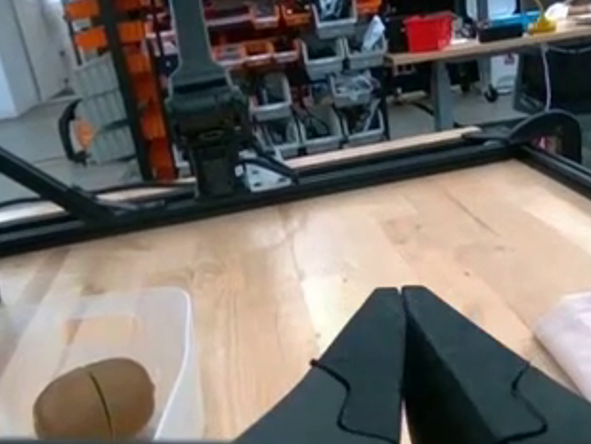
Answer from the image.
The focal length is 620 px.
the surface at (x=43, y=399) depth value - 354 millimetres
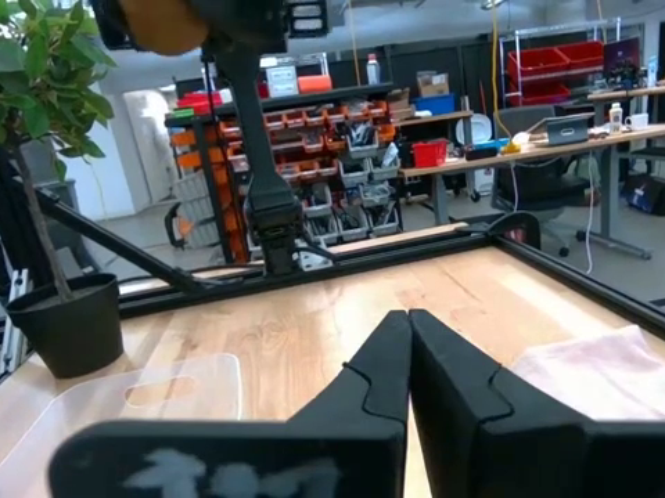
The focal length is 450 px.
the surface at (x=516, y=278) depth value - 600 millimetres
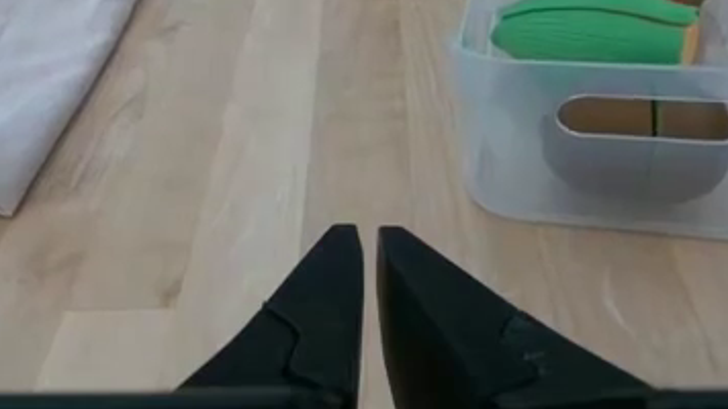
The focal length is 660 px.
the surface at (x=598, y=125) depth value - 249 millimetres
